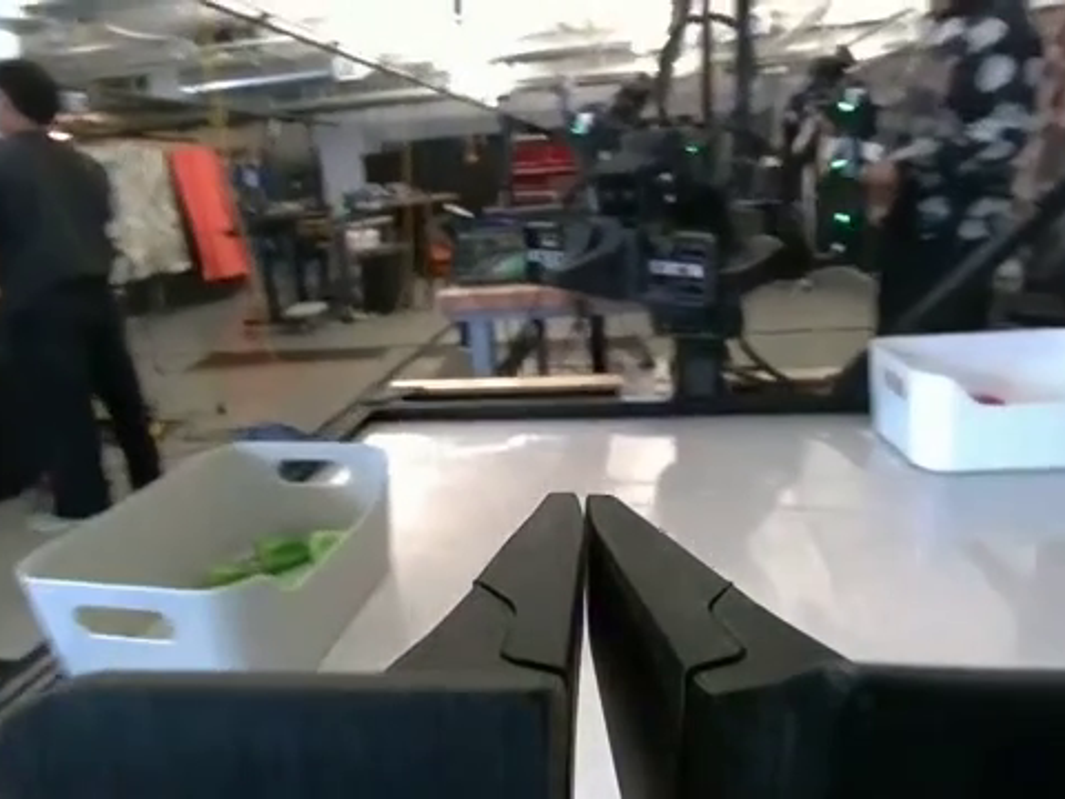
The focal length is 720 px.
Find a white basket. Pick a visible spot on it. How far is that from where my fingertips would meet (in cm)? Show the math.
Where the fingertips would meet: at (588, 531), depth ≈ 11.0 cm
White basket: at (125, 611), depth ≈ 35.2 cm
Ahead = object depth - fingertip depth = 35.2 - 11.0 = 24.2 cm
Right of the fingertips ≈ -20.6 cm
Down from the fingertips ≈ 8.2 cm
Distance = √(ahead² + right² + down²) = √(24.2² + (-20.6)² + 8.2²) = 32.8 cm
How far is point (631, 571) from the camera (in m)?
0.078
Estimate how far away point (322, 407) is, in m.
3.674
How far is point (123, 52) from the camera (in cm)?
444.0
